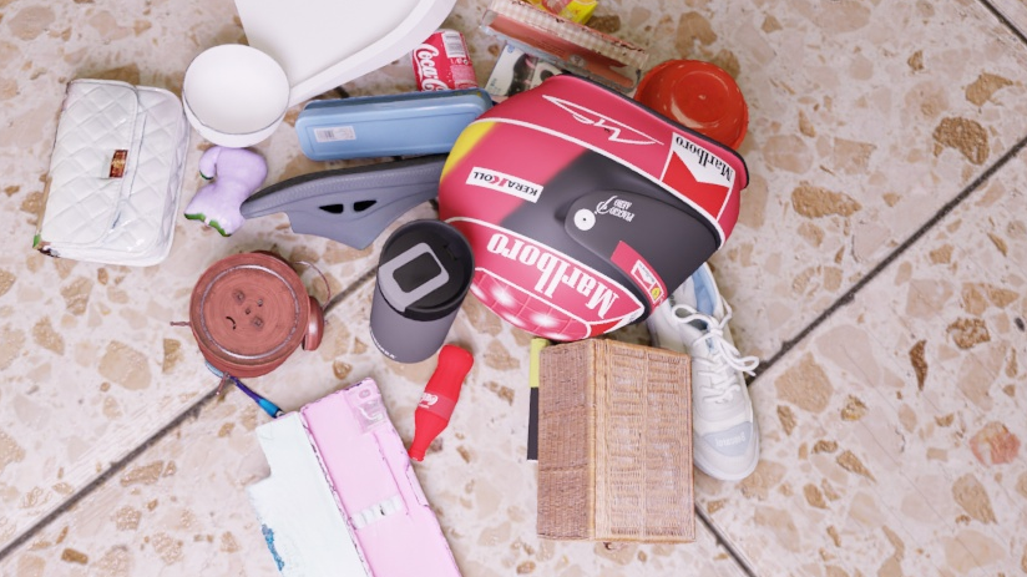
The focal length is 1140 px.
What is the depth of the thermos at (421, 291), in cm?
107.7
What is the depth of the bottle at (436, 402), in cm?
114.8
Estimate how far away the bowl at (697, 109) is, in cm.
125.7
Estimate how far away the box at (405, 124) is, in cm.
121.1
